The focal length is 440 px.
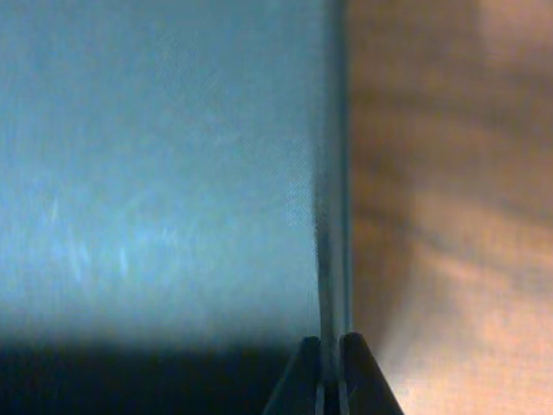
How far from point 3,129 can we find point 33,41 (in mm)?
32

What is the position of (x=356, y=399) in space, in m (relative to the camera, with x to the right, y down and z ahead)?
(0.012, 0.028, 0.064)

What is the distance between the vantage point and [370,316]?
0.489 ft

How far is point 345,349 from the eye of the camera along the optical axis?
8.2cm

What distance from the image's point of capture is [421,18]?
13.3 cm

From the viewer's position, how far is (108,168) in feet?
0.514

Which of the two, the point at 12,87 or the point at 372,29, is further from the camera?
the point at 12,87

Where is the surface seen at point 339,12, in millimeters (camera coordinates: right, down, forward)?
(20, -61, 137)

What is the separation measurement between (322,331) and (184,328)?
0.164 ft

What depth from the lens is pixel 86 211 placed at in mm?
161

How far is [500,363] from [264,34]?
0.442 ft

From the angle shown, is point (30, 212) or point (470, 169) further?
point (30, 212)

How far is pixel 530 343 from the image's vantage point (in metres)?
0.140

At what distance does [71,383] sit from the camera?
0.174 m

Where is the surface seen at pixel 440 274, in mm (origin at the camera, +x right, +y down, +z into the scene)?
(55, 22, 143)

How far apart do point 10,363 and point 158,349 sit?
5.9 cm

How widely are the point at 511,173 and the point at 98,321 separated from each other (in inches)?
6.04

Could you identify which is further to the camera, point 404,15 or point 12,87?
point 12,87

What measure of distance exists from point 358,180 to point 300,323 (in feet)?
0.176

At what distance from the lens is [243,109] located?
145 mm

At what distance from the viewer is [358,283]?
148 millimetres
